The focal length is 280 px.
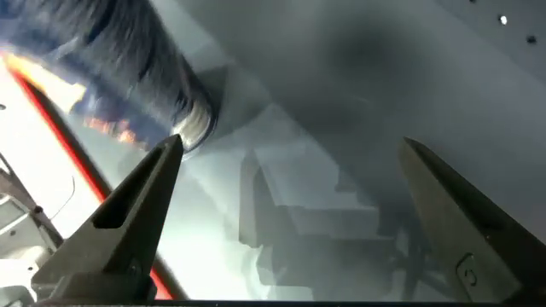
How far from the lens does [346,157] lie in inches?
8.13

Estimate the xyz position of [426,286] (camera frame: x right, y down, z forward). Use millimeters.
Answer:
(101, 88, 181)

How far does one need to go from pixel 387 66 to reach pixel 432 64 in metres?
0.035

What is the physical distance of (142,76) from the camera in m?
0.135

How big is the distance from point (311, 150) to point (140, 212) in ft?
0.485

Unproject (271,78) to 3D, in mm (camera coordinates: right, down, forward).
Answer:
(0, -62, 232)

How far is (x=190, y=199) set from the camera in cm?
21.2

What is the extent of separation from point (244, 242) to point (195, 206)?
46 millimetres

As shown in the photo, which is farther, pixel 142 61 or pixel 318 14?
pixel 318 14

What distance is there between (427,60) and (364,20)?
6.3 cm

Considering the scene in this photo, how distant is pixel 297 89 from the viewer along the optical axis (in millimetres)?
227

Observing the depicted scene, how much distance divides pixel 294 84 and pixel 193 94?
8.4cm

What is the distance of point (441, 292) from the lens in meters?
0.180

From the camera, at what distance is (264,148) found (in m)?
0.216

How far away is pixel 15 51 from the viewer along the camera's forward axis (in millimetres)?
99

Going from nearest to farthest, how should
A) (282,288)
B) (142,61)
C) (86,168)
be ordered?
(142,61)
(282,288)
(86,168)

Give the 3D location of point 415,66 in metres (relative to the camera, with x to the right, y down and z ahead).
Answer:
(0.115, -0.069, 0.223)

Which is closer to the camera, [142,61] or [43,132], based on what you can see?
[142,61]

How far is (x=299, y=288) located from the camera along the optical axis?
0.185 m

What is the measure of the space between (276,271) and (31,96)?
0.260 meters

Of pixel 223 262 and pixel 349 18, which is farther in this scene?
pixel 349 18

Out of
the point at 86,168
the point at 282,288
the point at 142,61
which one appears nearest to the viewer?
the point at 142,61

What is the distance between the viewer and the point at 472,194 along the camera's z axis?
0.085m
